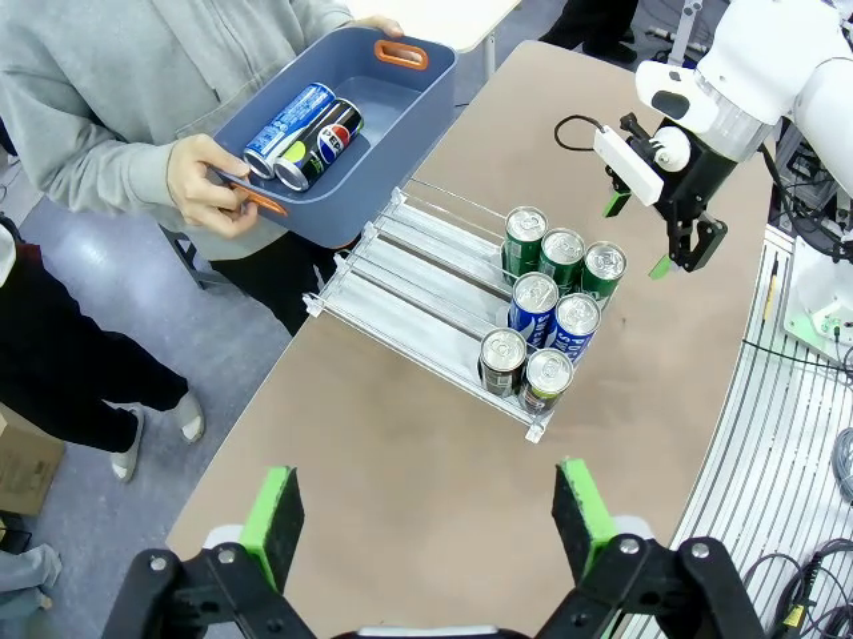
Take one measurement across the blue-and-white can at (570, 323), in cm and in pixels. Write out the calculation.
Actual size ≈ 4.7 cm
Edge pixels: (554, 314), (592, 335)
Apparent size = sqrt((592 - 554)^2 + (335 - 314)^2) = 43 px
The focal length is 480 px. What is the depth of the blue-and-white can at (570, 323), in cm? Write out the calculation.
Distance from the camera = focal length * actual size / apparent size = 480 * 4.7 / 43 = 52.5 cm
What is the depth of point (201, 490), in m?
0.610
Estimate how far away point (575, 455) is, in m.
0.583
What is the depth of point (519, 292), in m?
0.527
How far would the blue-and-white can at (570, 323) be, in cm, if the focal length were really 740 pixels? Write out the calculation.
Distance from the camera = focal length * actual size / apparent size = 740 * 4.7 / 43 = 80.9 cm
